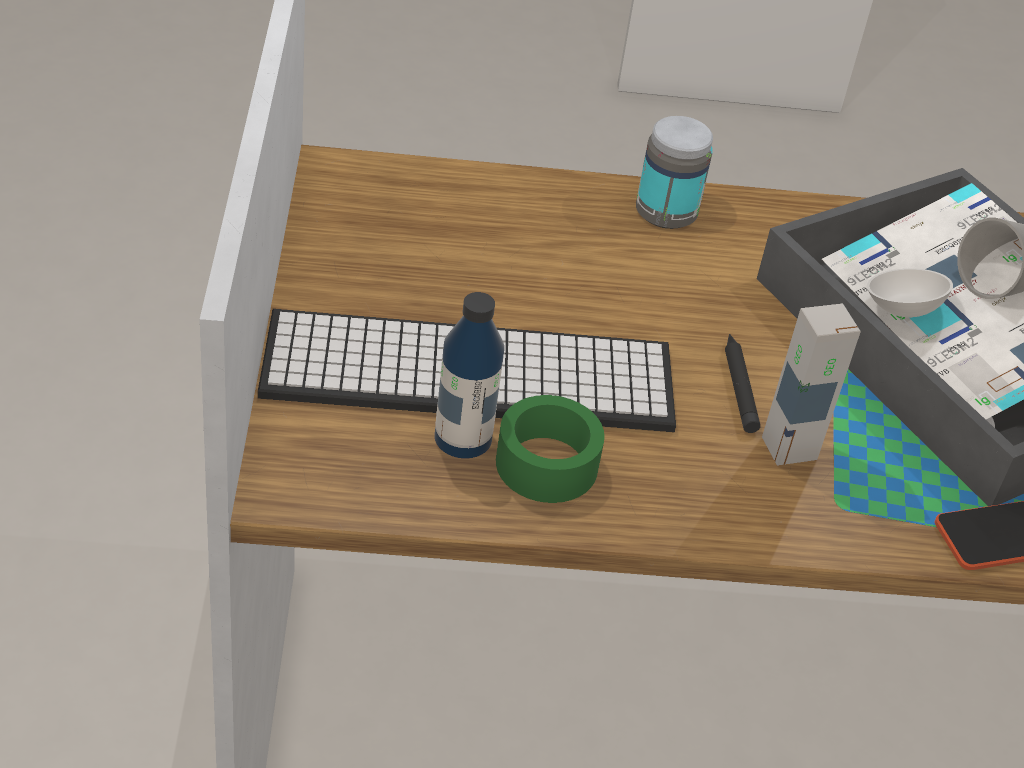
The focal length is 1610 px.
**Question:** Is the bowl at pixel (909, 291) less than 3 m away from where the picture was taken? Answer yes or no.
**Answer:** Yes

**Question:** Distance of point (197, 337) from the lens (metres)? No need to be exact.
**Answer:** 2.9

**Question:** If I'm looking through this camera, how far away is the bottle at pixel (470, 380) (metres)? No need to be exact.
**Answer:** 1.6

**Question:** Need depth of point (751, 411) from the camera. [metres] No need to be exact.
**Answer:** 1.7

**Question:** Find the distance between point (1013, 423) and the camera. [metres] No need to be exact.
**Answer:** 1.7

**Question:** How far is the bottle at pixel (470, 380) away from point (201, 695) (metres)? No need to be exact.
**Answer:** 1.0

